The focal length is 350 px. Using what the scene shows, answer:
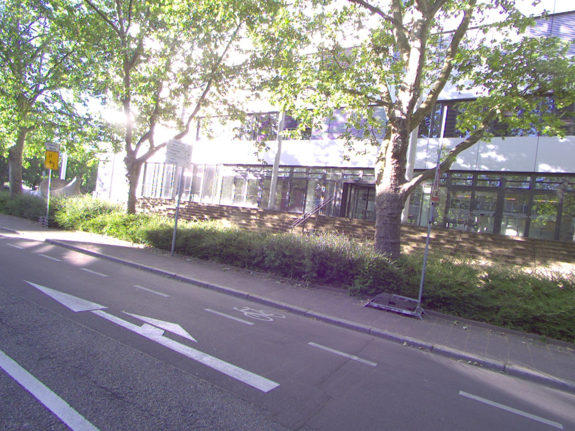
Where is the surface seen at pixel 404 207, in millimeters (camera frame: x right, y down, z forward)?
(2849, -194, 8737)

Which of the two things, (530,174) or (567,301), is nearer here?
(567,301)

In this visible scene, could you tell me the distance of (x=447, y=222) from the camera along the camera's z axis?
63.9 ft

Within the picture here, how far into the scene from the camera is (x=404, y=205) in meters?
8.74

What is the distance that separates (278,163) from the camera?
20559 mm

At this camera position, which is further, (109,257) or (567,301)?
(109,257)

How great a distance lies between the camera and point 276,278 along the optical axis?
9.36m

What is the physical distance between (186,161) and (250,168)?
1551cm

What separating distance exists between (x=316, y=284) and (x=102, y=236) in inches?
360

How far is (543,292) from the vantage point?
7.55m

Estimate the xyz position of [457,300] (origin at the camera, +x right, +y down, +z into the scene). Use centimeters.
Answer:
(348, 168, 733)

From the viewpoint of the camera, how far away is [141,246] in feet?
40.1

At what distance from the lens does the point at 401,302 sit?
7.19m

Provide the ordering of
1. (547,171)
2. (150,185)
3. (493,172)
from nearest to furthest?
(547,171) < (493,172) < (150,185)

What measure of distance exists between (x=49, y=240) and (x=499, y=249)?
16168 millimetres

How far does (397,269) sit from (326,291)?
5.65ft

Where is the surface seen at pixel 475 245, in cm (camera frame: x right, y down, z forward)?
(737, 112, 1405)

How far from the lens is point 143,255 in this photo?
1087 centimetres

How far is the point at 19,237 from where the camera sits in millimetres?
12010

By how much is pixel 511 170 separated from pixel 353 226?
8511 mm

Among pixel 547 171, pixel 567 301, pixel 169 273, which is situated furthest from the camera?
pixel 547 171

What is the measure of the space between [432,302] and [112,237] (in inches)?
439

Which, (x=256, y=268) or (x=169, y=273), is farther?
(x=256, y=268)
